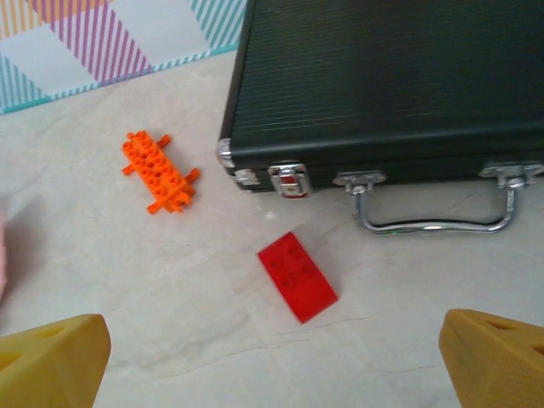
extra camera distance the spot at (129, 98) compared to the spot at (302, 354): 18.8 cm
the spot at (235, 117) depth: 24.8 cm
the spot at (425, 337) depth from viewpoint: 20.8 cm
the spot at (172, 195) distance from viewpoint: 29.5 cm
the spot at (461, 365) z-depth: 8.4 cm
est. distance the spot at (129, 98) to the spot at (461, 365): 43.2 cm
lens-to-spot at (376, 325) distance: 21.9 cm
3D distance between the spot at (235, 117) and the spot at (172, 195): 9.5 cm
